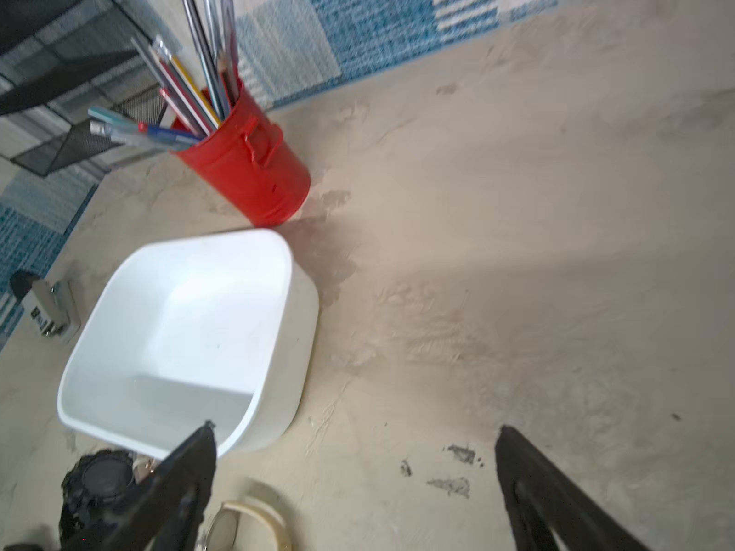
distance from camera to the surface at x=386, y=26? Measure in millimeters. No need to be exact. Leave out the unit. 401
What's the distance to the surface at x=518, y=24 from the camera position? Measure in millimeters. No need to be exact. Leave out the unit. 348
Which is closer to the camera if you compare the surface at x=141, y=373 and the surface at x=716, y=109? surface at x=716, y=109
